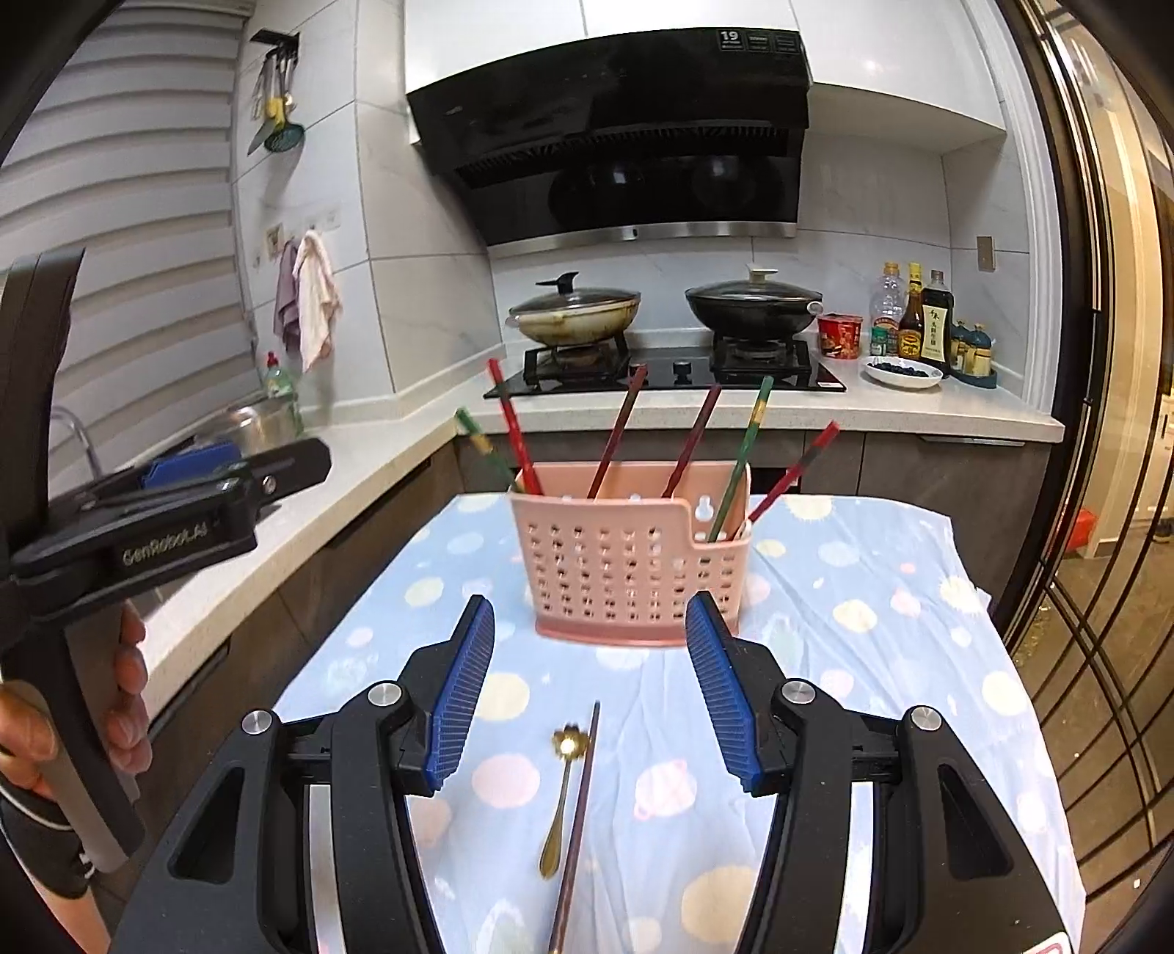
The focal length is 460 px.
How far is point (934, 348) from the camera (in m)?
0.821
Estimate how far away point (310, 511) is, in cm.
55.5
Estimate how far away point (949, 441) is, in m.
0.653
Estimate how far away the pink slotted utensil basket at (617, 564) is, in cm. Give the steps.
Actual size ~ 17.7 cm
Opposite edges: (522, 554), (748, 554)
Size in the image = 748 - 522 = 226 px
Depth = focal length * actual size / size in the image = 460 * 17.7 / 226 = 36.0 cm
